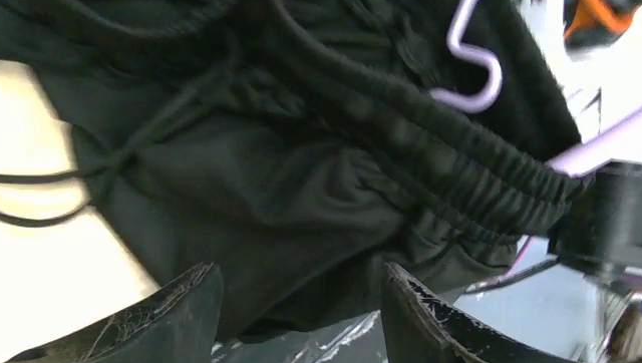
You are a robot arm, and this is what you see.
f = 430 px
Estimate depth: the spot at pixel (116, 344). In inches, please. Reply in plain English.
The spot at pixel (116, 344) has a depth from the camera of 3.0 inches.
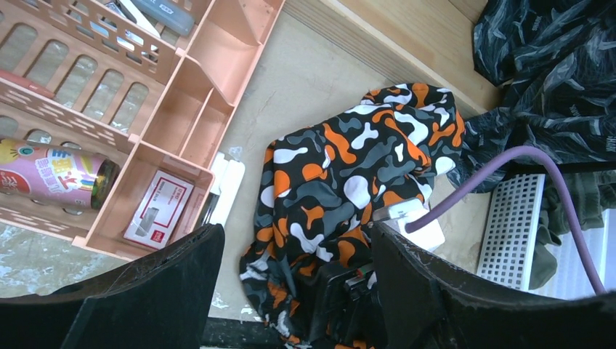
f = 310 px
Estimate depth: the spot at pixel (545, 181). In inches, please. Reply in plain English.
The spot at pixel (545, 181) has a depth from the camera of 20.8 inches.
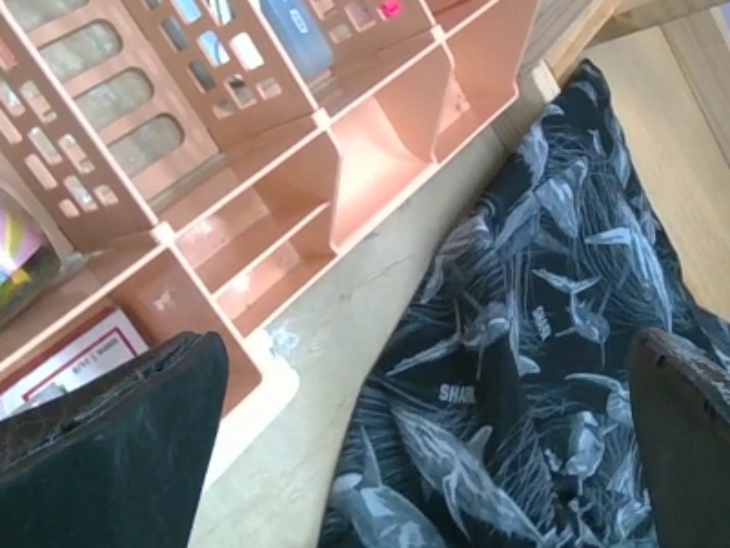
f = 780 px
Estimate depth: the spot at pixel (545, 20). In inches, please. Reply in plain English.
The spot at pixel (545, 20) has a depth from the camera of 20.1 inches.
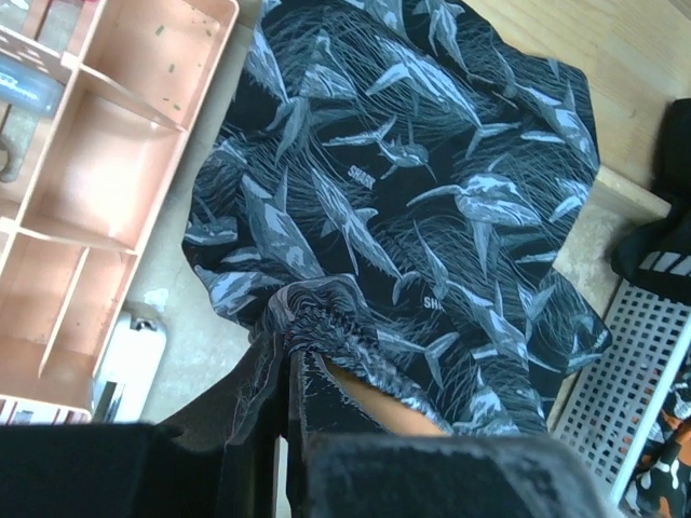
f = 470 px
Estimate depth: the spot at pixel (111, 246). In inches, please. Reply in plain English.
The spot at pixel (111, 246) has a depth from the camera of 9.9 inches.
